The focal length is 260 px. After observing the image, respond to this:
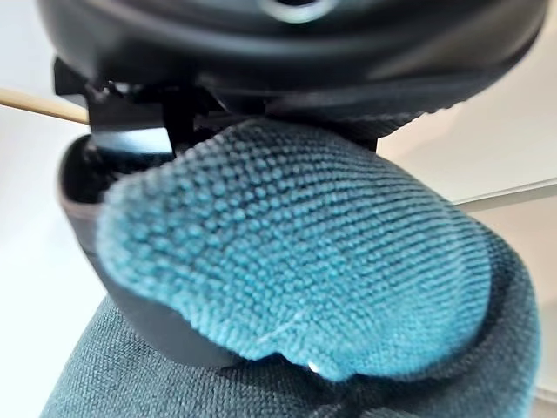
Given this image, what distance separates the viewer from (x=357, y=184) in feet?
0.20

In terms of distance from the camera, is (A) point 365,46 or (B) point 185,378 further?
(B) point 185,378

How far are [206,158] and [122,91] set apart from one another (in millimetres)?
23

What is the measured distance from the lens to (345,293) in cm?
5.8

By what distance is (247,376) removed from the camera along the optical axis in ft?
0.24

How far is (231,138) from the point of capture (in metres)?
0.05

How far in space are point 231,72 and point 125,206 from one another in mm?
30

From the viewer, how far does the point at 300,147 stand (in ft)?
0.18

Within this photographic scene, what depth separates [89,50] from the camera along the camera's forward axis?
0.04 meters

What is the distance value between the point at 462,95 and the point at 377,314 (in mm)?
50

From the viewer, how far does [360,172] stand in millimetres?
61

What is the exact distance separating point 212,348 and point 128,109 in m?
0.06

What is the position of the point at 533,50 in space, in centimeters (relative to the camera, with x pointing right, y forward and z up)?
(16.9, 17.0, 10.9)

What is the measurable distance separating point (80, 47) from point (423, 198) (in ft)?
0.26

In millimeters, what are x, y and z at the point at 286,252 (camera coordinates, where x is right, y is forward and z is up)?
(1, 54, -8)

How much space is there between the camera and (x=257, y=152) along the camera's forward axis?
52 millimetres

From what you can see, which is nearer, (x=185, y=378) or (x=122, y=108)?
(x=122, y=108)

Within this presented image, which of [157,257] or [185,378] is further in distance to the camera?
[185,378]

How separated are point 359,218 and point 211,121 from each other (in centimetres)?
4.1

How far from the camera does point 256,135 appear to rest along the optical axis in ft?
0.17

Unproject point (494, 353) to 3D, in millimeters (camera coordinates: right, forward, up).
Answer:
(55, 67, -37)
